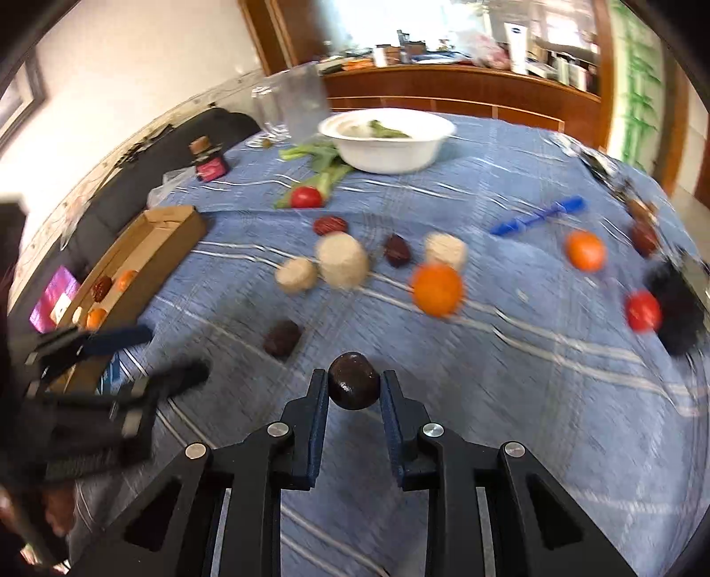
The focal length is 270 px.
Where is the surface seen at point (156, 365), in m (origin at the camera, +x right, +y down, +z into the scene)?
(-0.166, 0.051, 0.186)

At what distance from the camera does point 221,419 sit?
14.9 centimetres

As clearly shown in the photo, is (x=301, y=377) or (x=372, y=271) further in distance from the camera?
(x=372, y=271)

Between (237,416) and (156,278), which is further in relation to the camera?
(156,278)

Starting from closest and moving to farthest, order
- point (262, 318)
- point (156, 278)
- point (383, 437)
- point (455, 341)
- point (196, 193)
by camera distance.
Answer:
point (383, 437), point (455, 341), point (262, 318), point (156, 278), point (196, 193)

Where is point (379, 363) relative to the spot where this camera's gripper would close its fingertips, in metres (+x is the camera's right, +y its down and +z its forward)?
(0.015, -0.004, 0.023)

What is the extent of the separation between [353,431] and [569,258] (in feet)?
0.636

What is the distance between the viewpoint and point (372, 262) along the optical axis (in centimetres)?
20.1

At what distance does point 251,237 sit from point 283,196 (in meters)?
0.069

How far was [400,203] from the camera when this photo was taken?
0.239 meters

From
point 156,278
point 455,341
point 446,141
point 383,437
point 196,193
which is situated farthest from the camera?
point 196,193

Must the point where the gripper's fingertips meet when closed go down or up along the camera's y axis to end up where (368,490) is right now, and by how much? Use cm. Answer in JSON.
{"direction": "down", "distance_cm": 5.3}

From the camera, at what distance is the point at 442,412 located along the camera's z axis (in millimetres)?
126

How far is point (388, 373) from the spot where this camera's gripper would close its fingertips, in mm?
22

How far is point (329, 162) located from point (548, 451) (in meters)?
0.347

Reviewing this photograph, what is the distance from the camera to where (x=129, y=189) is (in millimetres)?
828

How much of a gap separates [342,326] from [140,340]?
14.9cm

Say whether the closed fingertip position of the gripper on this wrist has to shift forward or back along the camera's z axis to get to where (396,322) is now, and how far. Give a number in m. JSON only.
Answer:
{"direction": "forward", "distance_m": 0.037}

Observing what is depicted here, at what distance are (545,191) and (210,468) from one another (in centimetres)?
33.4

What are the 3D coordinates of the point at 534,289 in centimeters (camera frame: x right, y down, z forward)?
(12.3, -1.1, 15.2)

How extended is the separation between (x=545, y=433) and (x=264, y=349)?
6.98 inches

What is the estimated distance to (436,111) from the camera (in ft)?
2.160

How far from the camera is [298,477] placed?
63mm

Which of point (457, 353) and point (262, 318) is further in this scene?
point (262, 318)

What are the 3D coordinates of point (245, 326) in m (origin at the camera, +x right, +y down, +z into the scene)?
(-0.078, 0.015, 0.190)

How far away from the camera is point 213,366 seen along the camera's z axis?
17.4cm

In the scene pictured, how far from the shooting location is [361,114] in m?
0.298
